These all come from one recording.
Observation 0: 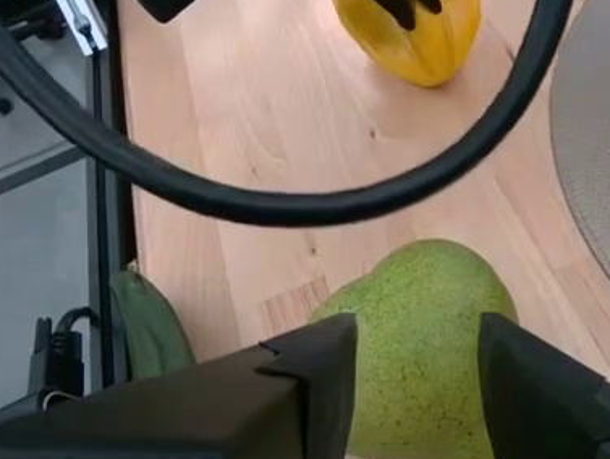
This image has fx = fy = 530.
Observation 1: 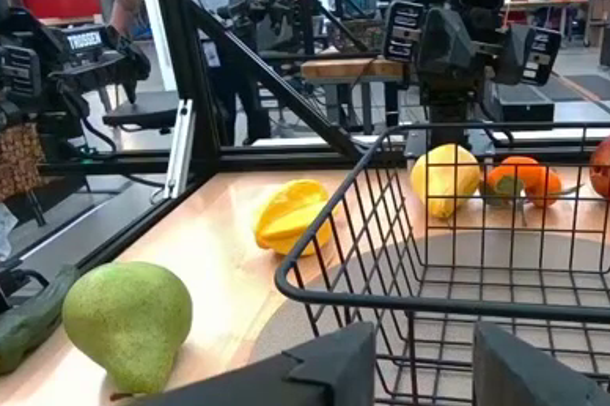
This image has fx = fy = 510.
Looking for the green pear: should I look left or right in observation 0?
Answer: right
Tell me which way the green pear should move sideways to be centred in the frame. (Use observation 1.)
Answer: right
